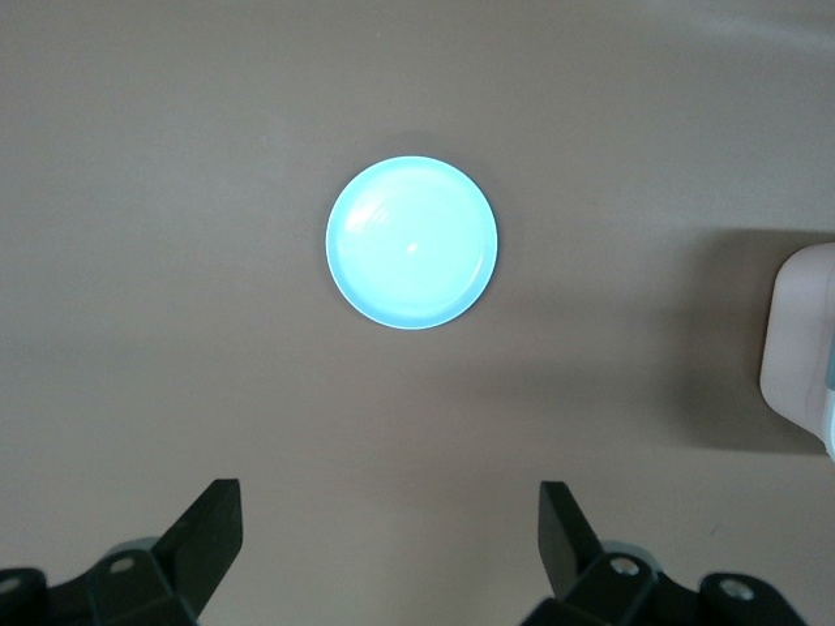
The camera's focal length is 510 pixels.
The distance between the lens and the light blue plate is 56 cm.
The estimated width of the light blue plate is 18 cm.
